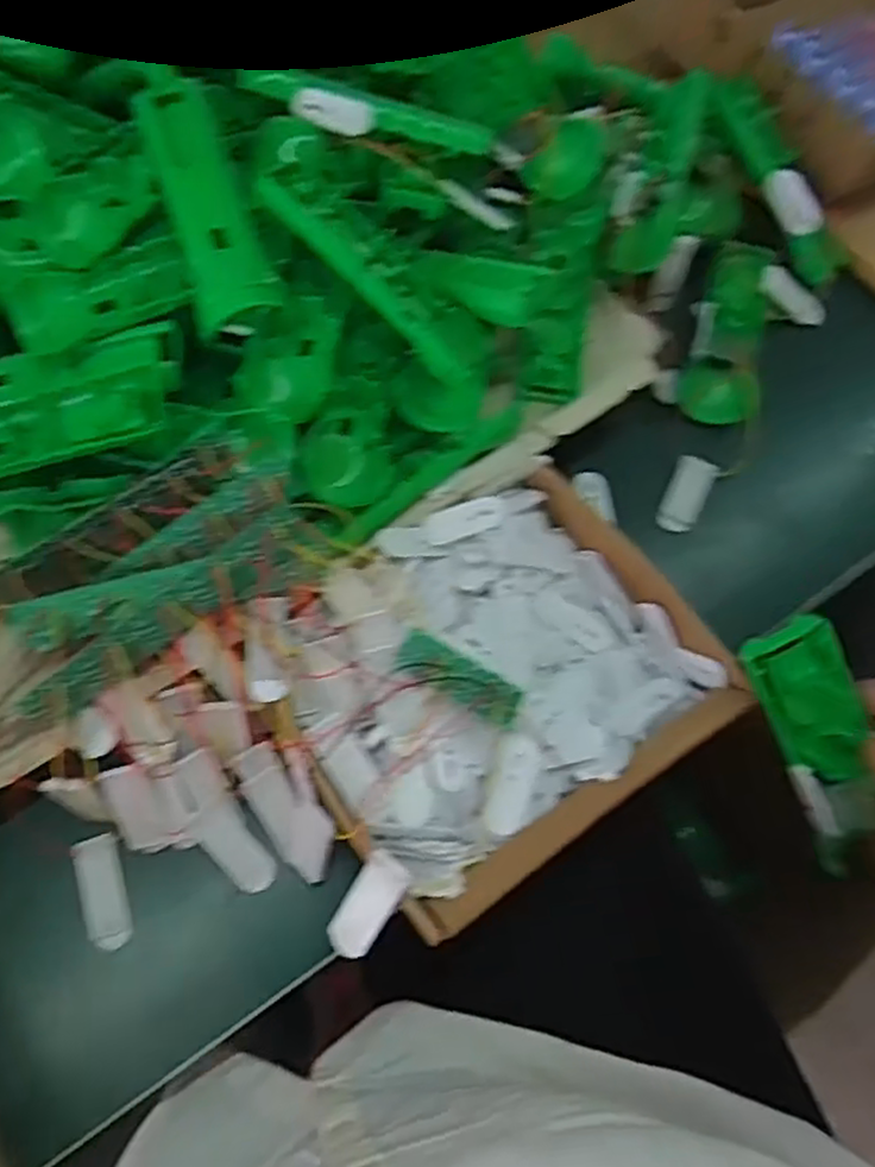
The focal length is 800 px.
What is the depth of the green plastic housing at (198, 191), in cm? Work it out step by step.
Edges: (171, 79), (245, 314)
True size ≈ 14.0 cm
Apparent size = √((245 − 171)² + (314 − 79)²) = 246 px
Depth = focal length × true size ÷ apparent size = 800 × 14.0 ÷ 246 = 45.5 cm
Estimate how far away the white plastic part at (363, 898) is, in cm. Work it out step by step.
Edges: (396, 859), (339, 955)
True size ≈ 5.5 cm
Apparent size = √((396 − 339)² + (955 − 859)²) = 112 px
Depth = focal length × true size ÷ apparent size = 800 × 5.5 ÷ 112 = 39.3 cm
